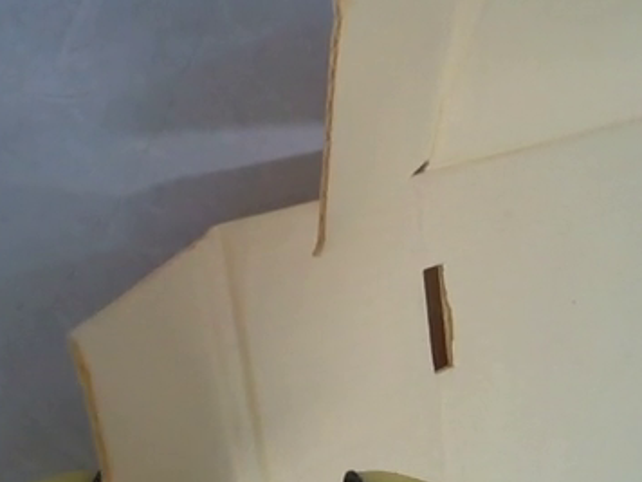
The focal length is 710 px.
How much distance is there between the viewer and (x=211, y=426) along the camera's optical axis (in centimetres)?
10.4

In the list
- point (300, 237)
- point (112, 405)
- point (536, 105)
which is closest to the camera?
point (112, 405)

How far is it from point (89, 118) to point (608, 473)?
0.142 meters

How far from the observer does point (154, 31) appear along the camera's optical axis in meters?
0.109

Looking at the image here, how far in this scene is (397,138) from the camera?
119 mm

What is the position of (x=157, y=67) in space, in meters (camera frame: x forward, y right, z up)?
(0.110, -0.026, 0.027)

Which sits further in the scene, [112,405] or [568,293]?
[568,293]

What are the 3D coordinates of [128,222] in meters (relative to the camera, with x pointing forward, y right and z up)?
(0.107, -0.030, 0.003)

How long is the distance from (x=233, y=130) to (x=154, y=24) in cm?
2.1

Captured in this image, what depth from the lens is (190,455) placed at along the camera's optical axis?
98 millimetres

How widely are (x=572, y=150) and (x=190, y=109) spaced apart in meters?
0.085

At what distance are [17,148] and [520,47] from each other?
0.288 feet

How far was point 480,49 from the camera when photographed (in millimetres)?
123

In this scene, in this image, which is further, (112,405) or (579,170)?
(579,170)

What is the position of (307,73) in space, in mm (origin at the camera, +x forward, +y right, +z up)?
(127, -3, 30)

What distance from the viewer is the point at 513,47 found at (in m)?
0.129

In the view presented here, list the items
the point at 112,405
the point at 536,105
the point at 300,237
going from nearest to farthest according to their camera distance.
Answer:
the point at 112,405 < the point at 300,237 < the point at 536,105

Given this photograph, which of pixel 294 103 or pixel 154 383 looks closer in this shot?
pixel 154 383

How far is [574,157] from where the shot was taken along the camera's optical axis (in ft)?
0.515

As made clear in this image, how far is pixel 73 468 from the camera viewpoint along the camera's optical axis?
0.101 metres

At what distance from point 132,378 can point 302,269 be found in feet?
0.120

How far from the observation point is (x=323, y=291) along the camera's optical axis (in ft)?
0.391
